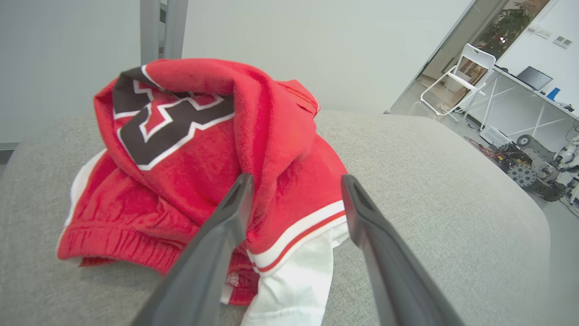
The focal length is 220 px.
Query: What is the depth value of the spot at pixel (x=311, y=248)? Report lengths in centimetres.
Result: 13.8 centimetres from the camera.
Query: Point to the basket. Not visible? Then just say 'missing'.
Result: missing
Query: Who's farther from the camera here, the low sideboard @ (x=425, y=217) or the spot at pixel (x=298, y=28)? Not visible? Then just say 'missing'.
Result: missing
